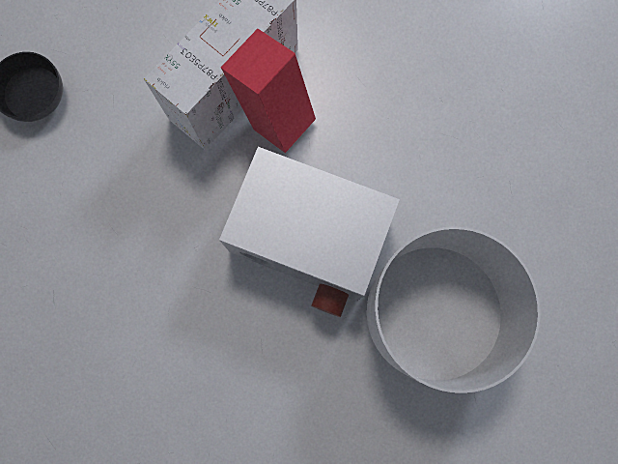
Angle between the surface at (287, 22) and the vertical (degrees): 0
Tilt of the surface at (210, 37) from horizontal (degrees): 0
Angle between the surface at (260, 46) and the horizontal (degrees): 13
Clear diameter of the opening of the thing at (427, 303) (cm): 10.9
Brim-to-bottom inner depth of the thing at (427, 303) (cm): 7.3
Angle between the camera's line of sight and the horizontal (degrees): 80
